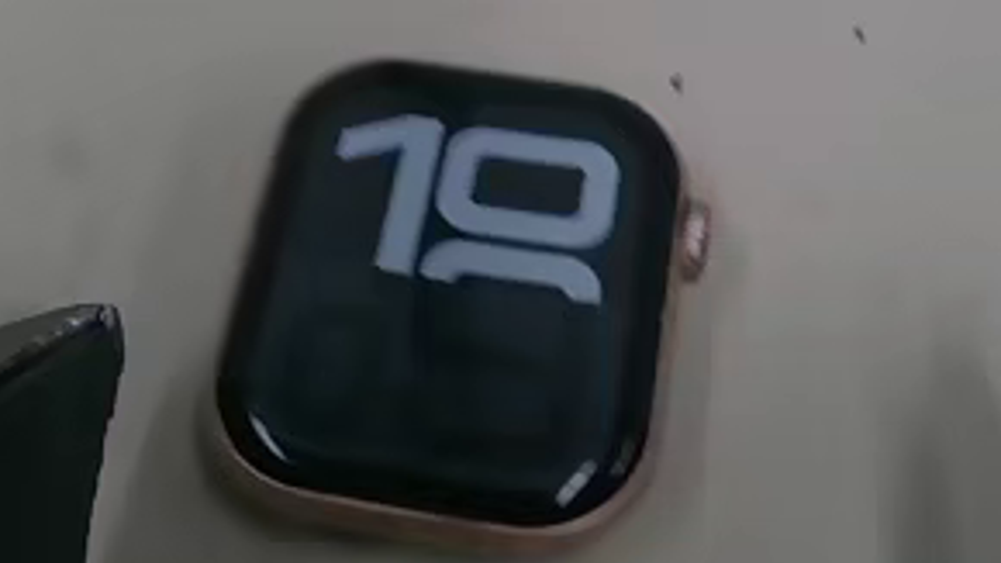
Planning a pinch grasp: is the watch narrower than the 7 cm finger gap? Yes
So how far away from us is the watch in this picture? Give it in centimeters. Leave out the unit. 11.5
